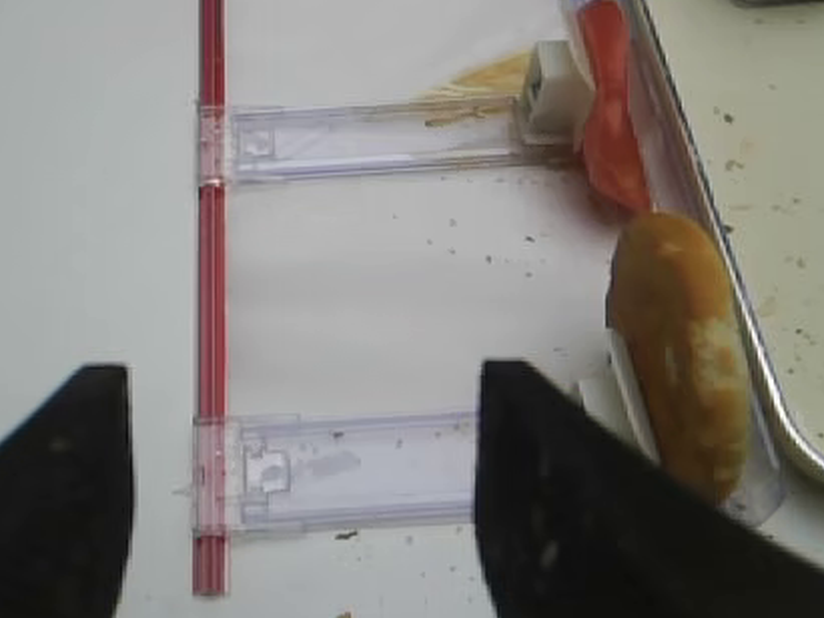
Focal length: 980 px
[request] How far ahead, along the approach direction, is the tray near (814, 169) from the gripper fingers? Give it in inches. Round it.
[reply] 10
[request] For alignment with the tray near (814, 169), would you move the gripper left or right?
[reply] right
